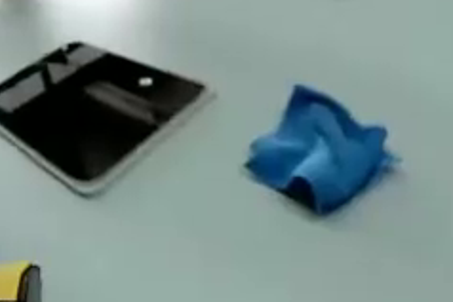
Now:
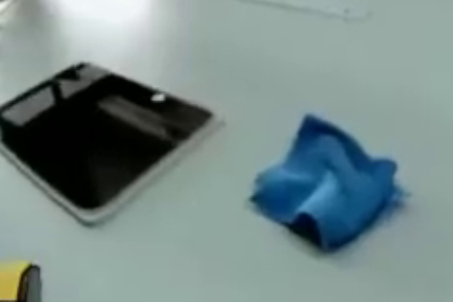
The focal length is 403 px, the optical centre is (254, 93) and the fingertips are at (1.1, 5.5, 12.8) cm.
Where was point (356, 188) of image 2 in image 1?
[347, 156]
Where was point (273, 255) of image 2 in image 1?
[267, 221]
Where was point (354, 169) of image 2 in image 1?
[345, 137]
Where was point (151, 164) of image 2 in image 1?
[144, 137]
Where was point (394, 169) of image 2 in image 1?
[385, 136]
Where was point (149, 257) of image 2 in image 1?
[145, 225]
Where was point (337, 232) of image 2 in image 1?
[331, 195]
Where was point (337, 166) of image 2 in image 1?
[328, 133]
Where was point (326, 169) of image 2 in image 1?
[318, 136]
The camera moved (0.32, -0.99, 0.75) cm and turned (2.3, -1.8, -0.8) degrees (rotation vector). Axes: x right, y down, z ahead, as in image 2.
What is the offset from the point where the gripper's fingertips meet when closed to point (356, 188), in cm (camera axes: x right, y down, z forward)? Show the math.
Match in image 1: (347, 156)
Lens distortion: too large to triangulate
Depth by eye ≈ 27.1 cm
Right of the camera ≈ 7.2 cm
Down from the camera ≈ 6.7 cm
Offset = (right, down, depth) - fingertips = (7.2, 6.7, 27.1) - (1.1, 5.5, 12.8) = (6.1, 1.2, 14.3) cm
Is that point where the fingertips would close? no
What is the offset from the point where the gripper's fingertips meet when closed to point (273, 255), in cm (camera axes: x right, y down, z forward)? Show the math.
Match in image 1: (267, 221)
Lens distortion: too large to triangulate
Depth by eye ≈ 24.7 cm
Right of the camera ≈ 1.2 cm
Down from the camera ≈ 10.5 cm
Offset = (right, down, depth) - fingertips = (1.2, 10.5, 24.7) - (1.1, 5.5, 12.8) = (0.1, 5.0, 11.9) cm
Is that point where the fingertips would close? no
